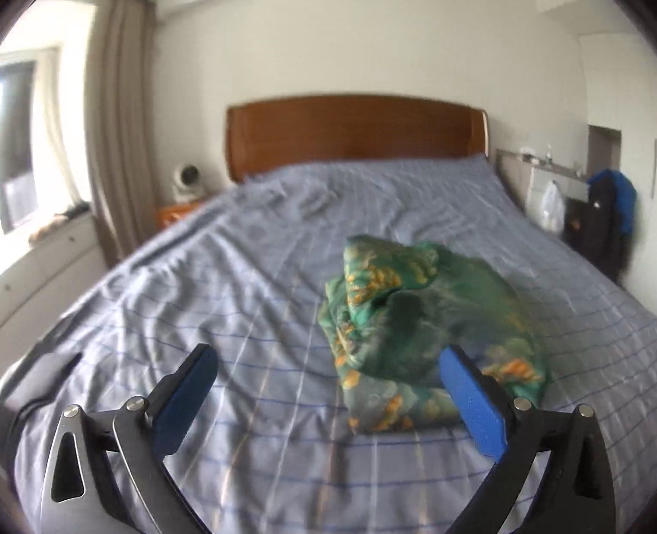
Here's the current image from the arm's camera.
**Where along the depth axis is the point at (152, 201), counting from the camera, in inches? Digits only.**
67

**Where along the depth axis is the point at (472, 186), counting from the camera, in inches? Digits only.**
52

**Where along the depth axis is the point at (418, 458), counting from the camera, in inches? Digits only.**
8

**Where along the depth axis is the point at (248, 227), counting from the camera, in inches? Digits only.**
34

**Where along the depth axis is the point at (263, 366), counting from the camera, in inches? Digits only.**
14

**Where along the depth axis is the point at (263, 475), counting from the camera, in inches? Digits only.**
8

